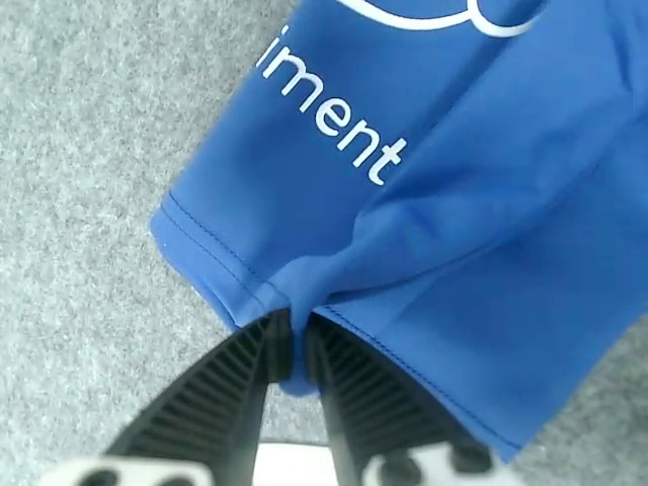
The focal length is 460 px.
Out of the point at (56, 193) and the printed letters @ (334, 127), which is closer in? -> The printed letters @ (334, 127).
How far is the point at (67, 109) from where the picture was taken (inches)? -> 8.5 inches.
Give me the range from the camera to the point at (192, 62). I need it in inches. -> 7.6 inches.
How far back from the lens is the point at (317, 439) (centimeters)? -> 20.1 centimeters.
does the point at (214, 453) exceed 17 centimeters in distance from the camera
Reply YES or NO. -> NO.
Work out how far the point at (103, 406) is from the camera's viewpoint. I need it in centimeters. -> 23.7 centimeters.
